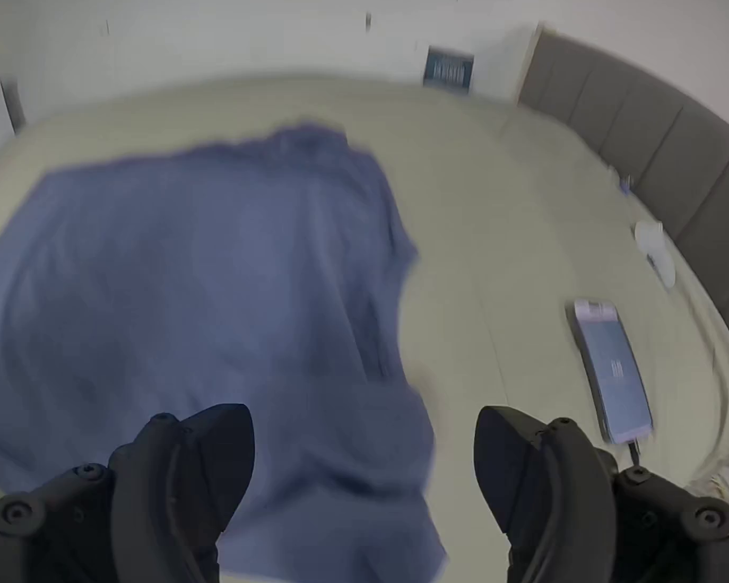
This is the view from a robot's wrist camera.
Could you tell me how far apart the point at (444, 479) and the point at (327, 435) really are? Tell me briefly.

About 9.3 cm.

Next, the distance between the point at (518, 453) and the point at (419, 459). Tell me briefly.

Best guess: 12.9 cm.

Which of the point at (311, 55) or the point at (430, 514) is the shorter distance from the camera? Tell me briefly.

The point at (430, 514), I think.

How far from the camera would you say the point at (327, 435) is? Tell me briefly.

Roughly 19.6 cm.

